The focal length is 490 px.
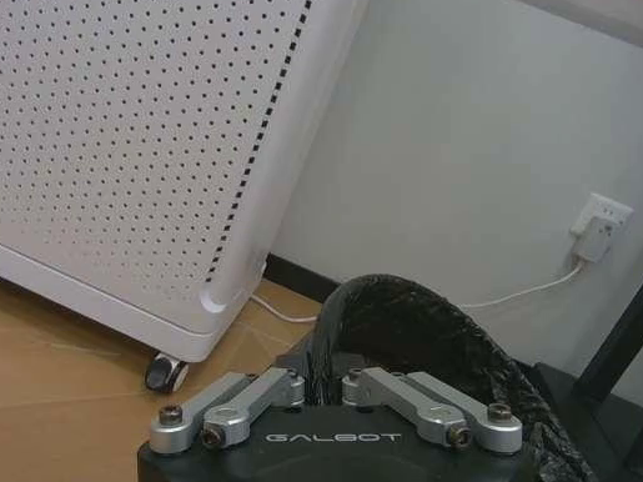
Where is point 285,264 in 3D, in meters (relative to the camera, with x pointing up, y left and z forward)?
(-0.051, 0.078, 1.059)

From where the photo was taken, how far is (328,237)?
1038 mm

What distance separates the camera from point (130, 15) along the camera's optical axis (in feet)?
1.634

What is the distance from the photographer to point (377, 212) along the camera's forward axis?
3.318 ft

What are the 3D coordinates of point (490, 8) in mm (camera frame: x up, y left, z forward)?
(413, -298, 893)

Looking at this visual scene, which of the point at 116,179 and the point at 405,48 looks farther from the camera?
the point at 405,48

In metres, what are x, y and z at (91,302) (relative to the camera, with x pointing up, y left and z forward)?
(-0.076, 0.282, 0.586)

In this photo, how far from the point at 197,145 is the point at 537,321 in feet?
2.650

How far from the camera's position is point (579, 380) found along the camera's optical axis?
3.138 ft

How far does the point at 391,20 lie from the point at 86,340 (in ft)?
2.461

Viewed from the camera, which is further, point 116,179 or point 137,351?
point 137,351

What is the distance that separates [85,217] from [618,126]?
0.906m

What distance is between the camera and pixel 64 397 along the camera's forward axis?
533 millimetres

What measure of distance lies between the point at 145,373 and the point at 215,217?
24.4cm

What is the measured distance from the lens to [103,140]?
1.752ft

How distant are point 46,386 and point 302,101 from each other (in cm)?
43.1

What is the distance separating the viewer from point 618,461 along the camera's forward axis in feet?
2.466

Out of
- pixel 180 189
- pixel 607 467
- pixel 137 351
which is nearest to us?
pixel 180 189

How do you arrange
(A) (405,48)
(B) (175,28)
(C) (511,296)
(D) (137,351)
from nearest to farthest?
(B) (175,28) → (D) (137,351) → (A) (405,48) → (C) (511,296)

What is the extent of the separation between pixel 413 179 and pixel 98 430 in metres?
0.713

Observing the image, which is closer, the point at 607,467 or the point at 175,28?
the point at 175,28

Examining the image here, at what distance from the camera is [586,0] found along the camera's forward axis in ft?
2.863

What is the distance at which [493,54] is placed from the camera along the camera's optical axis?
35.87 inches
